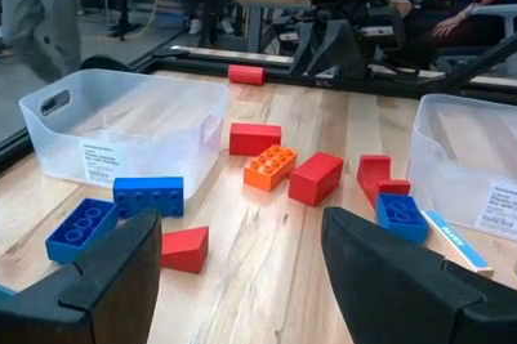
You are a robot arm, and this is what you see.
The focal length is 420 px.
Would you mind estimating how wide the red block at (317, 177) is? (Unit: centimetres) about 4.1 cm
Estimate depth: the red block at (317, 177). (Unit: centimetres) about 40.8 cm
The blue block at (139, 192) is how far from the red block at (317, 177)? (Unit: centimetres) about 17.2 cm
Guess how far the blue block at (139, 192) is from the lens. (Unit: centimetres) about 37.7 cm
